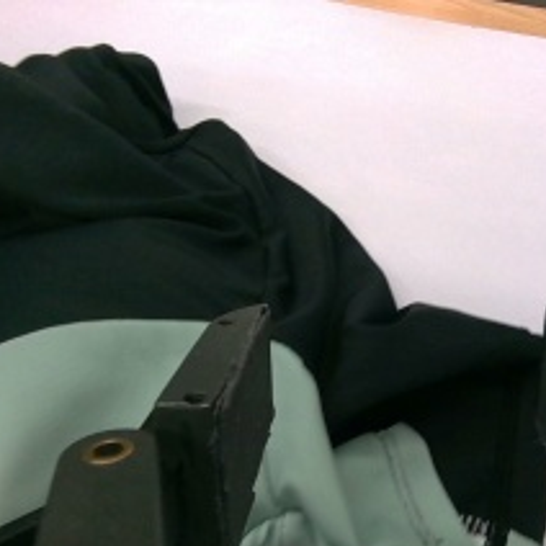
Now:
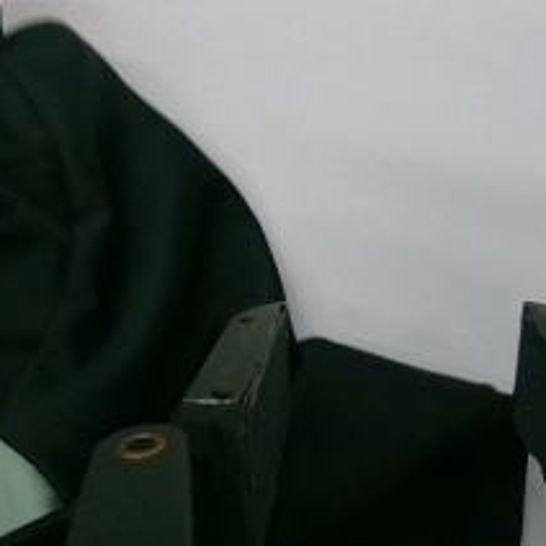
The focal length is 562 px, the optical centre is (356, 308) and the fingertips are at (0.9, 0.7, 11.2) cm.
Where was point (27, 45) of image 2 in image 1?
[204, 133]
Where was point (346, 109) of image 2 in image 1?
[408, 176]
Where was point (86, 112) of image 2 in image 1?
[255, 174]
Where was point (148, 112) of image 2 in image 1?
[281, 177]
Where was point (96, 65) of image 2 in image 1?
[247, 147]
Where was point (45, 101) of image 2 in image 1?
[232, 167]
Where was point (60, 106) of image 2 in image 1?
[243, 170]
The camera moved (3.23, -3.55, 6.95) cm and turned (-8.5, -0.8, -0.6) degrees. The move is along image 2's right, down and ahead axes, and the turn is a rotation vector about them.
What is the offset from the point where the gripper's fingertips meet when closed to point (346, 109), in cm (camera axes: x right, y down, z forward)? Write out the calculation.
In image 1: (408, 176)
Lens distortion: small
Without the rotation = (408, 176) rotated by (8.5, 0.8, 0.6) degrees = (421, 85)
Shift in x = 421 − 346 = 75 px
Pixels from centre = 421 − 356 = 65 px
Depth = (focal length × move right − pixels from centre × move ahead) ÷ shift = (562 × 3.23 − 65 × 6.95) ÷ 75 = (1815.26 − 451.75) ÷ 75 = 1363.51 ÷ 75 = 18.2 cm
Right of the camera = (x − centre x) × depth ÷ focal length = (346 − 356) × 18.2 ÷ 562 = -0.3 cm
Down from the camera = (y − centre y) × depth ÷ focal length = (109 − 308) × 18.2 ÷ 562 = -6.4 cm
Offset = (right, down, depth) − fingertips = (-0.3, -6.4, 18.2) − (0.9, 0.7, 11.2) = (-1.2, -7.1, 7.0) cm
Would the fingertips close on that exact spot? no
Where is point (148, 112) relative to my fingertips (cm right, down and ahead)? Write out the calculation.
In image 1: (281, 177)
Lens distortion: small
Without the rotation = (281, 177) rotated by (8.5, 0.8, 0.6) degrees = (287, 85)
Shift in x = 287 − 148 = 139 px
Pixels from centre = 287 − 356 = -69 px
Depth = (focal length × move right − pixels from centre × move ahead) ÷ shift = (562 × 3.23 − (-69) × 6.95) ÷ 139 = (1815.26 − (-479.55)) ÷ 139 = 2294.81 ÷ 139 = 16.5 cm
Right of the camera = (x − centre x) × depth ÷ focal length = (148 − 356) × 16.5 ÷ 562 = -6.1 cm
Down from the camera = (y − centre y) × depth ÷ focal length = (112 − 308) × 16.5 ÷ 562 = -5.8 cm
Offset = (right, down, depth) − fingertips = (-6.1, -5.8, 16.5) − (0.9, 0.7, 11.2) = (-7.0, -6.5, 5.3) cm
Would the fingertips close on that exact spot? no
